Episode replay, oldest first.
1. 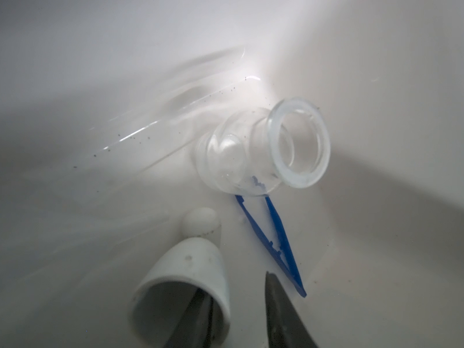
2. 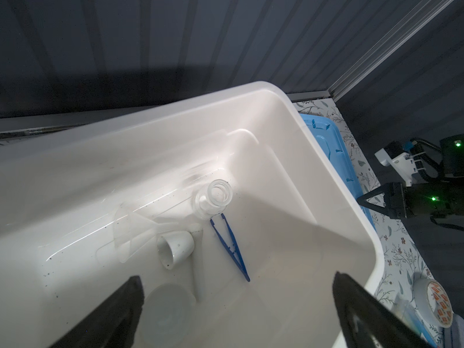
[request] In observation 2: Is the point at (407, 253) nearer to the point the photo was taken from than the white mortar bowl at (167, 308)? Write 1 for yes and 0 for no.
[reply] 0
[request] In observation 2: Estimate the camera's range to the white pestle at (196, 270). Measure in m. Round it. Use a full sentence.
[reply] The depth at the white pestle at (196, 270) is 0.29 m.
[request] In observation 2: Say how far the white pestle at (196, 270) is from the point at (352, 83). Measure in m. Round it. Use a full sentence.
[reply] The real-world distance between the white pestle at (196, 270) and the point at (352, 83) is approximately 0.67 m.
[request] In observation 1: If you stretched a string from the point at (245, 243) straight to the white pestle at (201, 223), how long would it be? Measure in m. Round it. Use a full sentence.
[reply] Going straight from the point at (245, 243) to the white pestle at (201, 223) covers 0.04 m.
